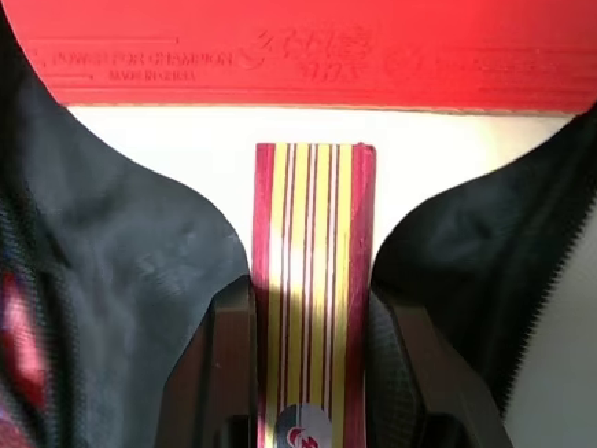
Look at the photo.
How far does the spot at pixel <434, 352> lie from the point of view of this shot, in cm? 9.8 cm
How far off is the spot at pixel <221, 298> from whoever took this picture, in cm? 11.2 cm
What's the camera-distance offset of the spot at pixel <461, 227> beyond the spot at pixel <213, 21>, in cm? 2.9 cm
